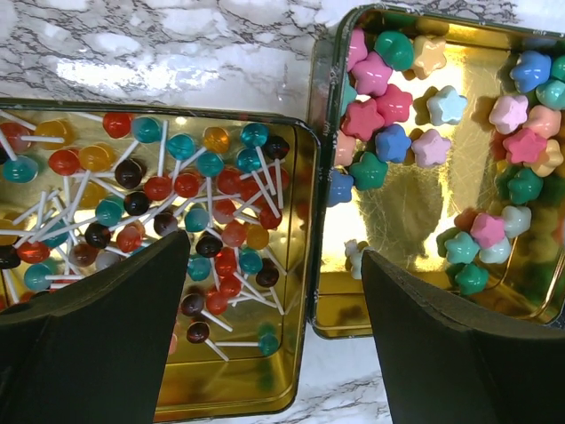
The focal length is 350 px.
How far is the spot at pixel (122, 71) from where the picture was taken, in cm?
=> around 18.5 centimeters
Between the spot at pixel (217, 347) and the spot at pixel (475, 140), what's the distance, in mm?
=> around 224 millimeters
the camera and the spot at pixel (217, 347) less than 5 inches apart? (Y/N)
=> N
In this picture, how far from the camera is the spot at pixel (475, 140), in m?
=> around 0.229 meters
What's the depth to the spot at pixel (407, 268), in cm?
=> around 24.9 centimeters
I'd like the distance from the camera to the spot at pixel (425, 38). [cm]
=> around 19.0 centimeters
